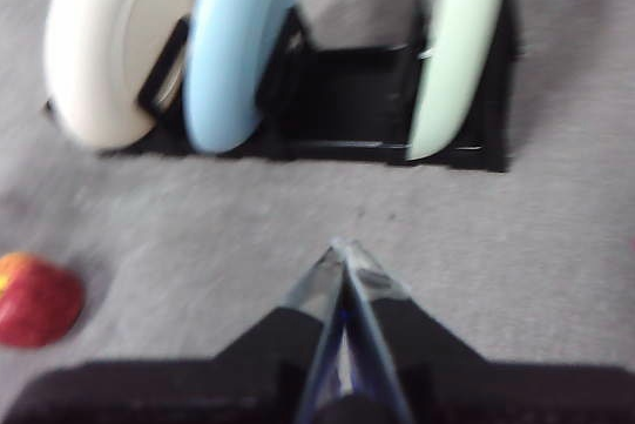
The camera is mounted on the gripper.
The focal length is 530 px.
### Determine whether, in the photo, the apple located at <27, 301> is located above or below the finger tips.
below

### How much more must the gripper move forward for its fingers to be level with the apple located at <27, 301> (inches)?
roughly 8.3 in

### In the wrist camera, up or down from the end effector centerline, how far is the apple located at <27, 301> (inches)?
down by 6.7 in

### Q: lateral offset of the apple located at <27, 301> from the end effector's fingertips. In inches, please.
left by 9.2 in

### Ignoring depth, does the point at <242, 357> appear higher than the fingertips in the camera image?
no

